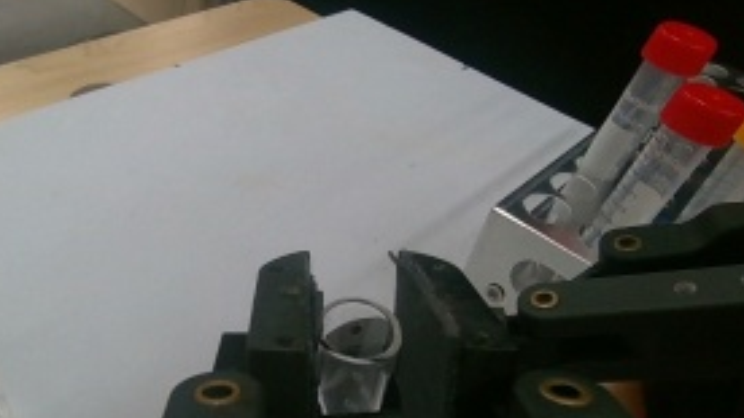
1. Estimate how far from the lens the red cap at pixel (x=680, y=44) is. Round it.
8 inches.
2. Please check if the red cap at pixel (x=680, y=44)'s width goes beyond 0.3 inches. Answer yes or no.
Yes.
